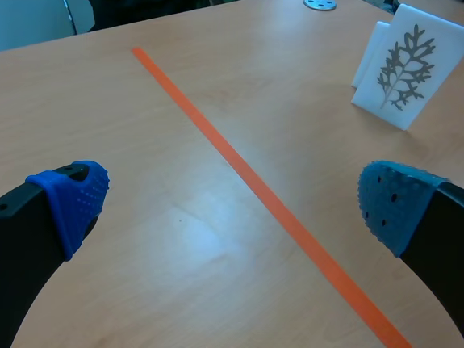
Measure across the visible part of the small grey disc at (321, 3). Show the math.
Physical size: about 7.4 cm
Opposite edges: (303, 3), (336, 3)
Apparent size = 336 - 303 = 33 px
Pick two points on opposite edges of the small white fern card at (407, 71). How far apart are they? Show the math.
Physical size: about 13.7 cm
Opposite edges: (383, 118), (437, 18)
Apparent size = sqrt((437 - 383)^2 + (118 - 18)^2) = 114 px
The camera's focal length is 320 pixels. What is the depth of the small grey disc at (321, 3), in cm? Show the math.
Distance from the camera = focal length * physical size / apparent size = 320 * 7.4 / 33 = 71.8 cm
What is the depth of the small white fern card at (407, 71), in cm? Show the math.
Distance from the camera = focal length * physical size / apparent size = 320 * 13.7 / 114 = 38.5 cm
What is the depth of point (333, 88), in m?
0.494
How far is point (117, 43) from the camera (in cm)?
55.2
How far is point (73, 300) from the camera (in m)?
0.274
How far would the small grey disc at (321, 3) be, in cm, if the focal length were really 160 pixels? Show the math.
Distance from the camera = focal length * physical size / apparent size = 160 * 7.4 / 33 = 35.9 cm
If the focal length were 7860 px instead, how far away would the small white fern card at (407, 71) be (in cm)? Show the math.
Distance from the camera = focal length * physical size / apparent size = 7860 * 13.7 / 114 = 944.6 cm
